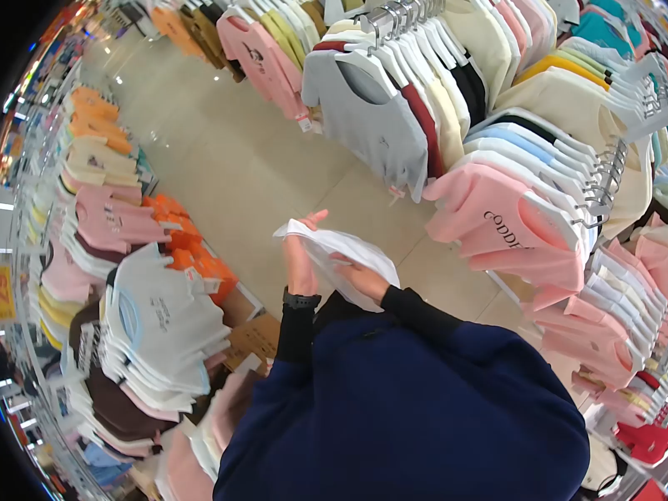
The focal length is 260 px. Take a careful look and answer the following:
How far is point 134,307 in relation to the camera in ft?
1.886

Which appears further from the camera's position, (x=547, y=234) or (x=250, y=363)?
(x=250, y=363)

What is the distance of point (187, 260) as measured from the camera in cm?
118.5

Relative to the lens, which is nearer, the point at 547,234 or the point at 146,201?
the point at 547,234

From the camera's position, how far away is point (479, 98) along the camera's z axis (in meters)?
0.446

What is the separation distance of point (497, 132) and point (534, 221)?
206mm

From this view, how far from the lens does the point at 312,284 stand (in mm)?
427

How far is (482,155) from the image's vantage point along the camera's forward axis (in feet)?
1.377

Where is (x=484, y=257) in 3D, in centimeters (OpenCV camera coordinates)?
(50.5, 2.1, 76.1)

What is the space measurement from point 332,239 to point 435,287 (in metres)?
1.280

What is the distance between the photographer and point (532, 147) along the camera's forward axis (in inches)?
14.39

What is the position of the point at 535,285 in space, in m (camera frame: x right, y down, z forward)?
(0.591, 0.101, 0.579)

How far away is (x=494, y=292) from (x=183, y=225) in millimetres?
2035

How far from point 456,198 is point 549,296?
1.293ft

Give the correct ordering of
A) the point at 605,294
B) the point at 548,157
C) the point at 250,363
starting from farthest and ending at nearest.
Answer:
the point at 250,363
the point at 605,294
the point at 548,157

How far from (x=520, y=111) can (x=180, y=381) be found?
1.112 m

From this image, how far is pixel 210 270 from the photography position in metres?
1.324

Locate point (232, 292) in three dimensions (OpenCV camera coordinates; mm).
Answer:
(-644, 259, 1514)

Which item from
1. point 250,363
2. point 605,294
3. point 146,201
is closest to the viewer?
point 605,294

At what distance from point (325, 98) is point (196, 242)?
129.1 centimetres

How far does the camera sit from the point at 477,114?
18.66 inches

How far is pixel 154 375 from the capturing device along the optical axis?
0.490 m
